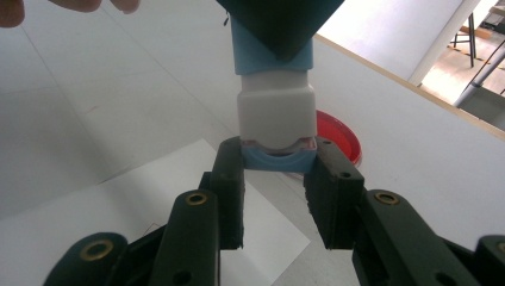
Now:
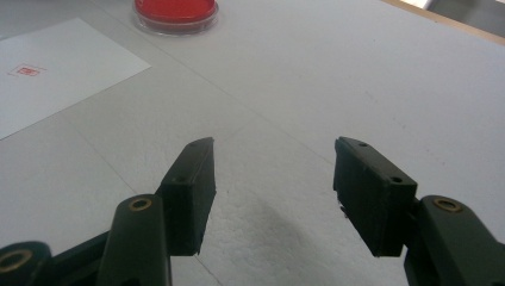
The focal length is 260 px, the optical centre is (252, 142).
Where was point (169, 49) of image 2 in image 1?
hidden
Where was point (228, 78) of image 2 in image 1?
hidden
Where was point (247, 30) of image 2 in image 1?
[390, 178]
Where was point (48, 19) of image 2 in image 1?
[170, 138]
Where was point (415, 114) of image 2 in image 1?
out of view
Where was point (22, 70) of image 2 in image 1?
hidden
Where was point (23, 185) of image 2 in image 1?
out of view
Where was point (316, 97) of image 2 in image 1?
out of view
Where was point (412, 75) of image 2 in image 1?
out of view
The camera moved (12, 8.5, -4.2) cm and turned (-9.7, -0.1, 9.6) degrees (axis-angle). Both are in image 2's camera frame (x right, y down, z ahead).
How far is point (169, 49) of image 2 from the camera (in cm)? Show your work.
Match in image 1: hidden, so can't triangulate
Depth ≈ 21.9 cm
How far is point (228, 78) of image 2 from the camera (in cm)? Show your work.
Match in image 1: hidden, so can't triangulate
Depth ≈ 20.3 cm
